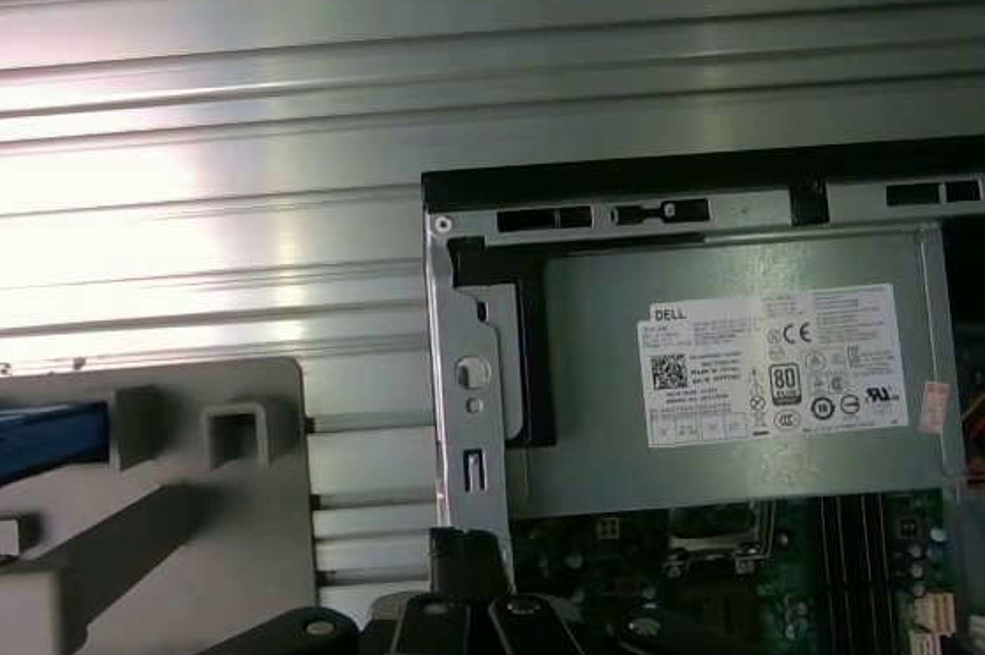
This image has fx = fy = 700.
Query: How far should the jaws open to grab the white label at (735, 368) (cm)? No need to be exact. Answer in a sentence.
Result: I'd estimate 4 cm.
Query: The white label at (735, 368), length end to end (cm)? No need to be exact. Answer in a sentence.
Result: It measures roughly 8 cm.
